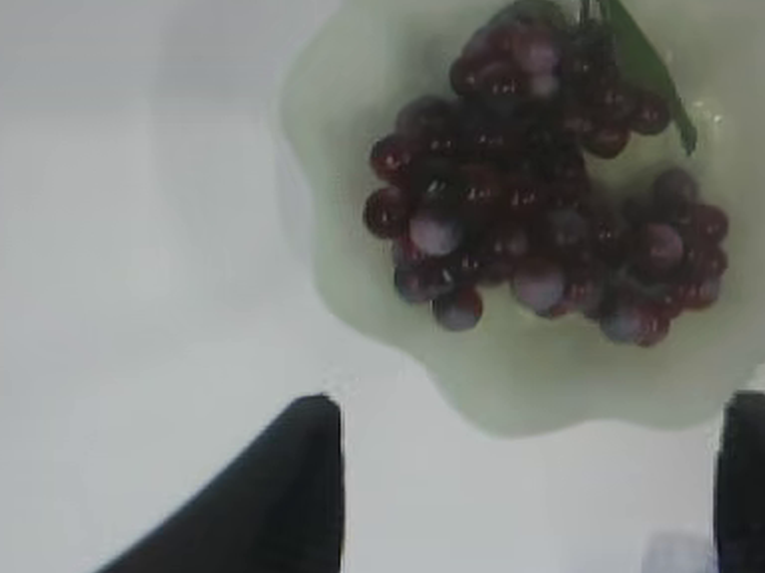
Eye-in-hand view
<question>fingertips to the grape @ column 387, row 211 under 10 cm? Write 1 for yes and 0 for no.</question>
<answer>0</answer>
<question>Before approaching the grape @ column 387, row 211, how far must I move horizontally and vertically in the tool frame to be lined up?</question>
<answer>left by 4.7 cm; down by 4.9 cm</answer>
